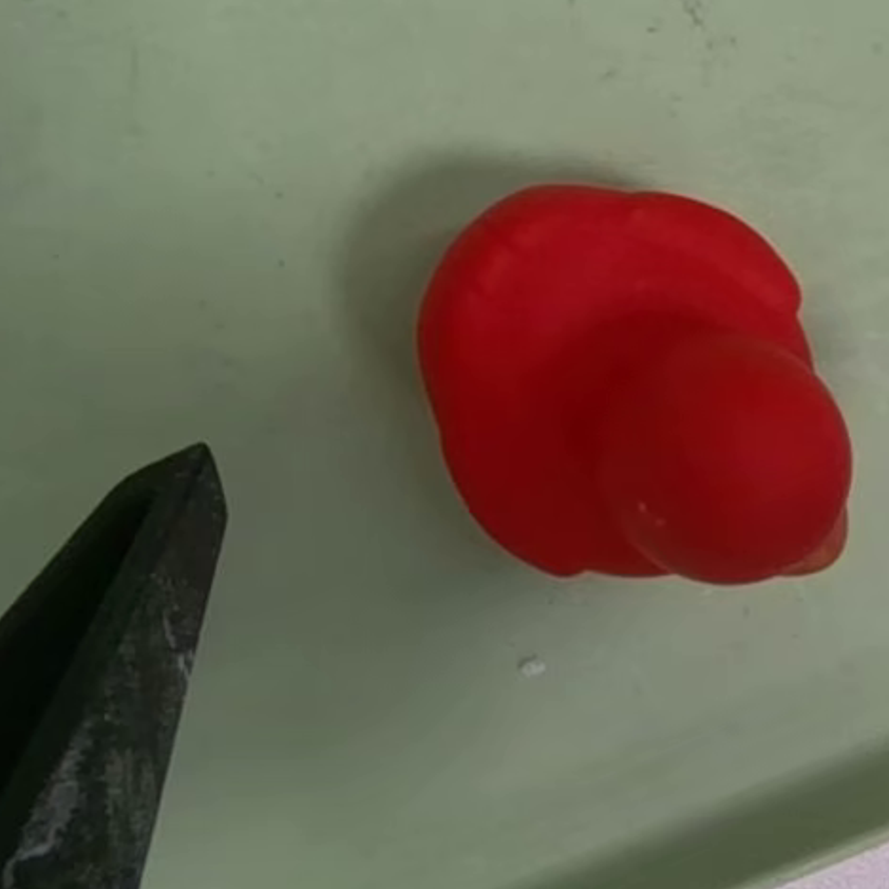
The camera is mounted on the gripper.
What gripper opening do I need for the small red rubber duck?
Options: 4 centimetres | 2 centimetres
4 centimetres
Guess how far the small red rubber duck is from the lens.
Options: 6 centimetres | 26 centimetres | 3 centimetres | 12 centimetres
12 centimetres
